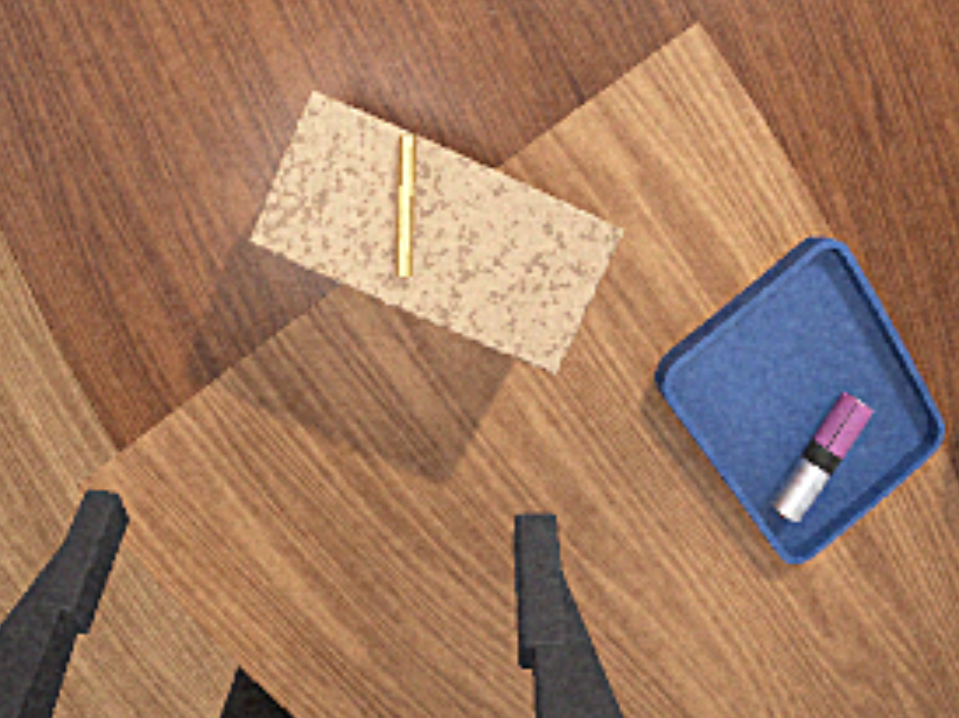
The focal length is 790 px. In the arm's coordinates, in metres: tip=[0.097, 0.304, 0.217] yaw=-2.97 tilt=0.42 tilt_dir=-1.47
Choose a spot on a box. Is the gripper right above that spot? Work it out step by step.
Box: at (463, 236)
Going straight down, the gripper lands at: (374, 321)
Offset right in the image ≈ 0.027 m
Offset up in the image ≈ 0.035 m
Image right, in the arm's axes = (cos(yaw), sin(yaw)) = (cos(-2.97), sin(-2.97)) = (-0.985, -0.171)
Image up, in the arm's axes = (-sin(yaw), cos(yaw)) = (0.171, -0.985)
Move = offset right × image right + offset up × image up = 0.027 × (-0.985, -0.171) + 0.035 × (0.171, -0.985) = (-0.021, -0.039) m
New position = tip + move = (0.097, 0.304) + (-0.021, -0.039) = (0.076, 0.265) m
Distance to move = √((-0.021)² + (-0.039)²) = 0.044 m
Lined up (within 0.02 m)? 0.044 ≥ 0.02, so no
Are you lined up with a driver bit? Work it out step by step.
Driver bit: at (404, 204)
Going straight down, the gripper lands at: (374, 321)
Offset right in the image ≈ 0.011 m
Offset up in the image ≈ 0.043 m
Image right, in the arm's axes = (cos(yaw), sin(yaw)) = (cos(-2.97), sin(-2.97)) = (-0.985, -0.171)
Image up, in the arm's axes = (-sin(yaw), cos(yaw)) = (0.171, -0.985)
Move = offset right × image right + offset up × image up = 0.011 × (-0.985, -0.171) + 0.043 × (0.171, -0.985) = (-0.003, -0.044) m
New position = tip + move = (0.097, 0.304) + (-0.003, -0.044) = (0.094, 0.260) m
Distance to move = √((-0.003)² + (-0.044)²) = 0.044 m
Lined up (within 0.02 m)? 0.044 ≥ 0.02, so no
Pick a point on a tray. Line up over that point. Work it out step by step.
Tray: at (792, 383)
Going straight down, the gripper lands at: (374, 321)
Offset right in the image ≈ 0.150 m
Offset up in the image ≈ -0.023 m
Image right, in the arm's axes = (cos(yaw), sin(yaw)) = (cos(-2.97), sin(-2.97)) = (-0.985, -0.171)
Image up, in the arm's axes = (-sin(yaw), cos(yaw)) = (0.171, -0.985)
Move = offset right × image right + offset up × image up = 0.150 × (-0.985, -0.171) + (-0.023) × (0.171, -0.985) = (-0.152, -0.003) m
New position = tip + move = (0.097, 0.304) + (-0.152, -0.003) = (-0.055, 0.301) m
Distance to move = √((-0.152)² + (-0.003)²) = 0.152 m
Lined up to begin with (within 0.02 m)? 0.152 ≥ 0.02, so no
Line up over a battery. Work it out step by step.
Battery: at (820, 457)
Going straight down, the gripper lands at: (374, 321)
Offset right in the image ≈ 0.159 m
Offset up in the image ≈ -0.048 m
Image right, in the arm's axes = (cos(yaw), sin(yaw)) = (cos(-2.97), sin(-2.97)) = (-0.985, -0.171)
Image up, in the arm's axes = (-sin(yaw), cos(yaw)) = (0.171, -0.985)
Move = offset right × image right + offset up × image up = 0.159 × (-0.985, -0.171) + (-0.048) × (0.171, -0.985) = (-0.165, 0.020) m
New position = tip + move = (0.097, 0.304) + (-0.165, 0.020) = (-0.068, 0.324) m
Distance to move = √((-0.165)² + 0.020²) = 0.166 m
Lined up to begin with (within 0.02 m)? 0.166 ≥ 0.02, so no
